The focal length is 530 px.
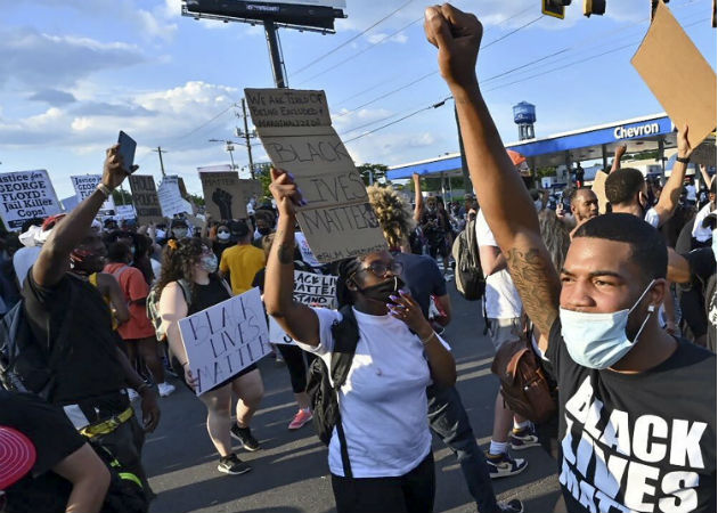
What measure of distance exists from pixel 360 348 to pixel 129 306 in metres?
4.25

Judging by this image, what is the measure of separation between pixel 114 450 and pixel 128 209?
2425cm

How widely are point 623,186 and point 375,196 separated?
1.76 meters

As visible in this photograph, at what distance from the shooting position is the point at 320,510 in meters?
3.59

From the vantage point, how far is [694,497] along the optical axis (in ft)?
4.28

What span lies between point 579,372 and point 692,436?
32cm

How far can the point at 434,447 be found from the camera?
4223 millimetres

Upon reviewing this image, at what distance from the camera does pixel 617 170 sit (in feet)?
13.3

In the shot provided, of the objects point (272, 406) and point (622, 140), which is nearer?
point (272, 406)

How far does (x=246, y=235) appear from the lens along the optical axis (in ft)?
20.4

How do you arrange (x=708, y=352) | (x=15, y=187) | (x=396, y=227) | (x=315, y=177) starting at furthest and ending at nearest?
(x=15, y=187) → (x=396, y=227) → (x=315, y=177) → (x=708, y=352)

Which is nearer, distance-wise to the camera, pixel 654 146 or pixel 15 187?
pixel 15 187

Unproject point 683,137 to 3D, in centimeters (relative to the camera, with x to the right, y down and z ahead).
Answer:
(139, -51, 229)

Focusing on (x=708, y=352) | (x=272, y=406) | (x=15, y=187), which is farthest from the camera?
(x=15, y=187)

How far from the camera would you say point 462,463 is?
10.3 feet

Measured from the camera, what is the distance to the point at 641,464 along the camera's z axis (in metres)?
1.37

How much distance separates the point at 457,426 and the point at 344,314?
1114 mm

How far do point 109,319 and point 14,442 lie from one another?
52.8 inches

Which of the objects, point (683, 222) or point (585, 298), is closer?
point (585, 298)

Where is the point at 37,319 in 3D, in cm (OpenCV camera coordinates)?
(-153, 30, 254)

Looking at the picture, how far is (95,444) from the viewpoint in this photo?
2.08 m

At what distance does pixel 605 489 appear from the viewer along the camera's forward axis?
1.43 metres

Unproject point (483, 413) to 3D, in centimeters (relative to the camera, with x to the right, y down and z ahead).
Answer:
(109, 137, 465)
